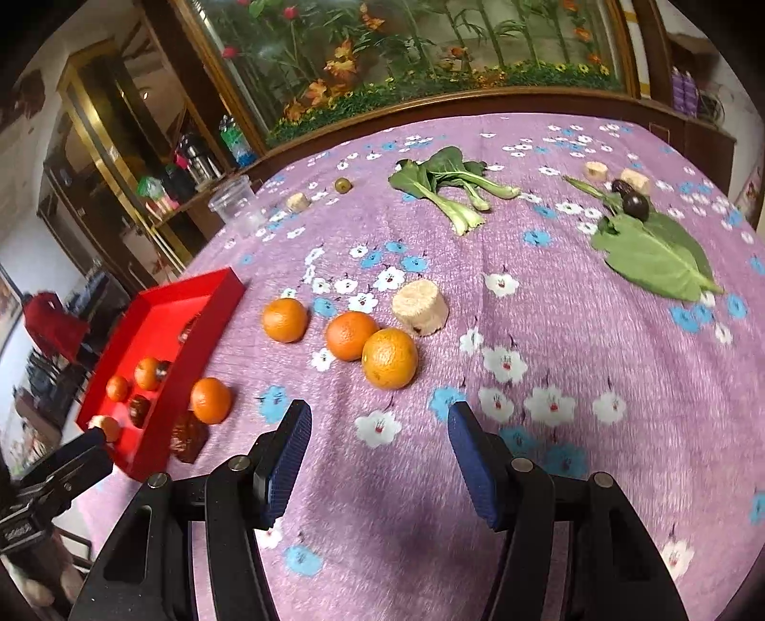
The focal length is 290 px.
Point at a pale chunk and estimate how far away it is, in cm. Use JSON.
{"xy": [421, 307], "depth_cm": 16.9}
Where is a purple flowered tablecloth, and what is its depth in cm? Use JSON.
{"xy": [550, 335], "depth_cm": 15.3}
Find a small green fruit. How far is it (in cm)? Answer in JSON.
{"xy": [342, 185], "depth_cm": 37.7}
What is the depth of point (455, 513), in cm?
11.3
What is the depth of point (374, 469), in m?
0.140
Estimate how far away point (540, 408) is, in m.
0.130
